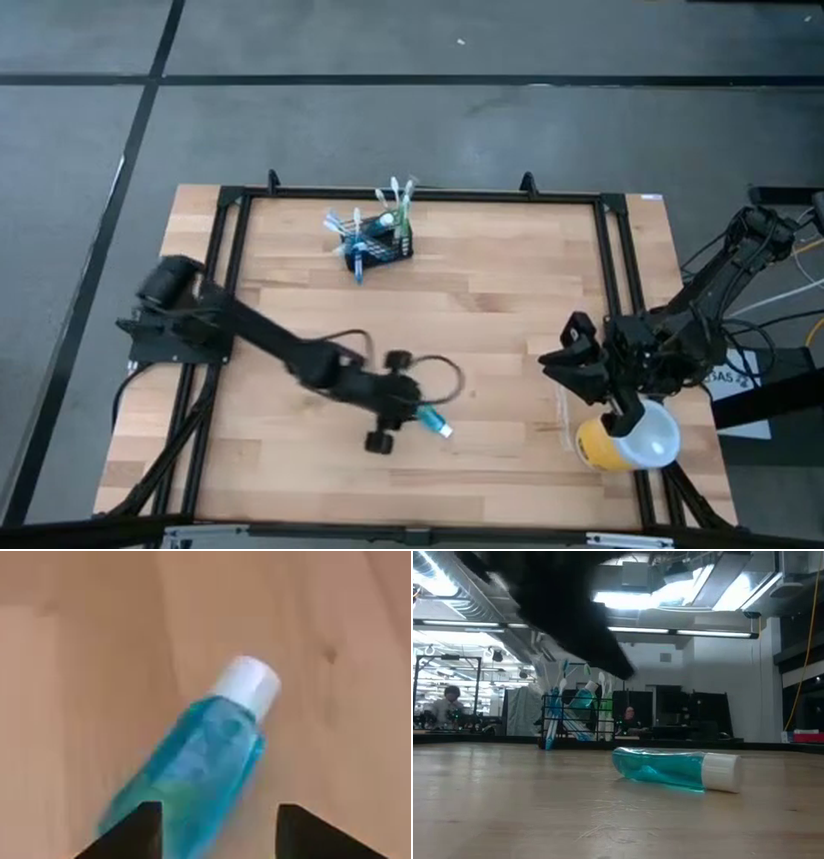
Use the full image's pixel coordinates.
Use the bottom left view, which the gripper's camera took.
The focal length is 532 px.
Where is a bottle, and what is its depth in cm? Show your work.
Pixel: (196, 767)
Edge pixels: (161, 740), (238, 802)
Size in pixels = √((238 − 161)² + (802 − 740)²) = 99 px
Real size ≈ 3.6 cm
Distance from the camera = focal length × real size ÷ size in pixels = 532 × 3.6 ÷ 99 = 19.3 cm
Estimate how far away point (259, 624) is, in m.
0.238
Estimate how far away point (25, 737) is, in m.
0.213
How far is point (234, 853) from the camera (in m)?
0.195
